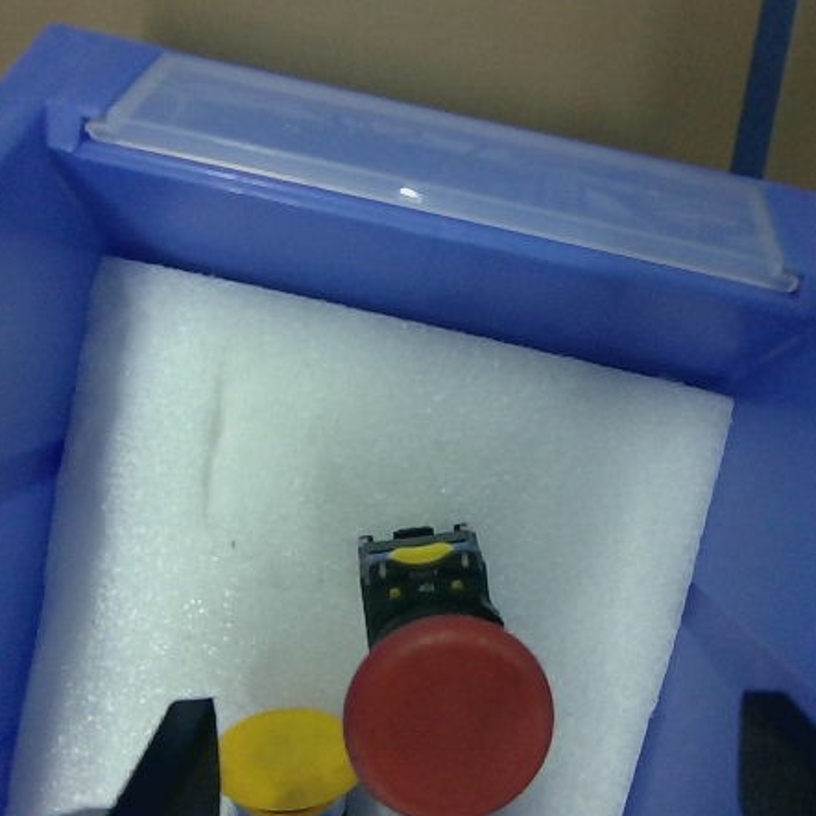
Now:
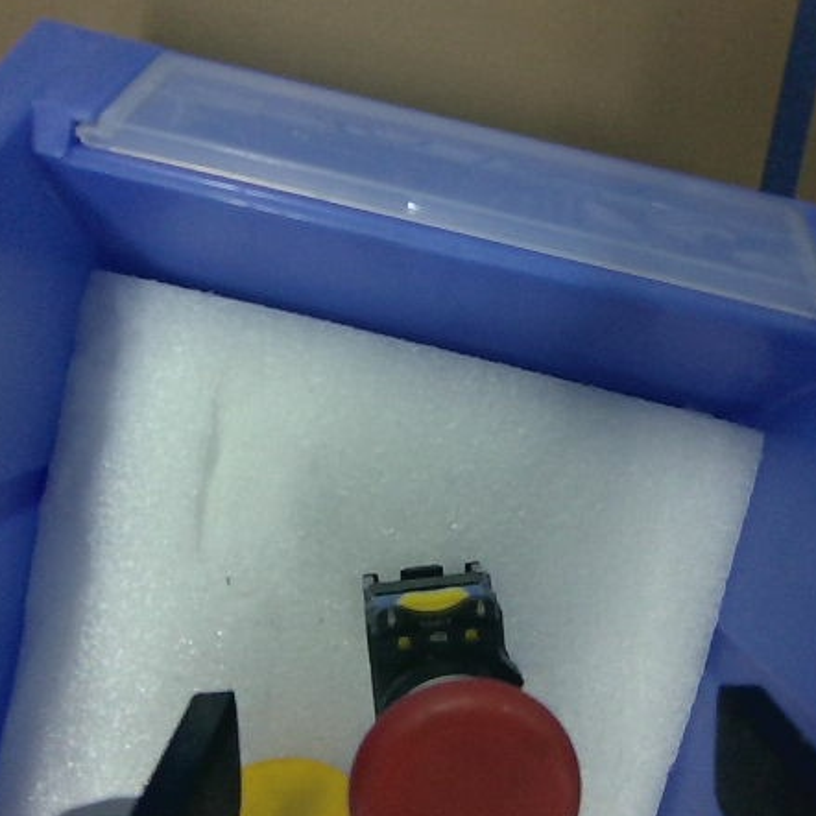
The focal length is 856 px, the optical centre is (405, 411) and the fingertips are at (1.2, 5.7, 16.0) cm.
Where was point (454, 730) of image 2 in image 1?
[435, 661]
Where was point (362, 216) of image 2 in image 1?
[357, 203]
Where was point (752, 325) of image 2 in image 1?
[716, 297]
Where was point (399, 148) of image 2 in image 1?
[392, 139]
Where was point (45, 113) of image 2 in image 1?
[57, 111]
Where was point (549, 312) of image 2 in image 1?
[531, 289]
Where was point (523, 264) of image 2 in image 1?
[508, 245]
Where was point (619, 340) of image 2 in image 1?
[596, 314]
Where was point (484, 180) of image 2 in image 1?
[472, 167]
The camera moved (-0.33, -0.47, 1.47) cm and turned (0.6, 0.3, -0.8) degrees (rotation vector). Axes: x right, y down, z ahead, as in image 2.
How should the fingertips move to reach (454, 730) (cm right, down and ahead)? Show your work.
Match in image 1: (435, 661)
Lens distortion: small
Corrected for the turn = (435, 661) rotated by (-0.6, -0.3, 0.8) degrees = (427, 671)
Shift in y = 671 - 730 = -59 px
Pixels from centre = 671 - 411 = 260 px
Depth = (focal length × move down - pixels from centre × move ahead) / shift = (856 × (-0.47) - 260 × 1.47) / (-59) = (-402.32 - 382.2) / (-59) = -784.52 / (-59) = 13.3 cm
Right of the camera = (x - centre x) × depth / focal length = (454 - 405) × 13.3 / 856 = 0.8 cm
Down from the camera = (y - centre y) × depth / focal length = (730 - 411) × 13.3 / 856 = 5.0 cm
Offset = (right, down, depth) - fingertips = (0.8, 5.0, 13.3) - (1.2, 5.7, 16.0) = (-0.4, -0.7, -2.7) cm
Would closing now pinch that exact spot? maybe
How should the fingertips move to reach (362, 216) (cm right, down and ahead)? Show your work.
Match in image 1: (357, 203)
Lens distortion: small
Corrected for the turn = (357, 203) rotated by (-0.6, -0.3, 0.8) degrees = (355, 212)
Shift in x = 355 - 362 = -7 px, too small to triangulate
Depth ≈ 17.2 cm
Right of the camera = (x - centre x) × depth / focal length = (362 - 405) × 17.2 / 856 = -0.9 cm
Down from the camera = (y - centre y) × depth / focal length = (216 - 411) × 17.2 / 856 = -3.9 cm
Offset = (right, down, depth) - fingertips = (-0.9, -3.9, 17.2) - (1.2, 5.7, 16.0) = (-2.1, -9.6, 1.2) cm
Would closing now pinch that exact spot? no
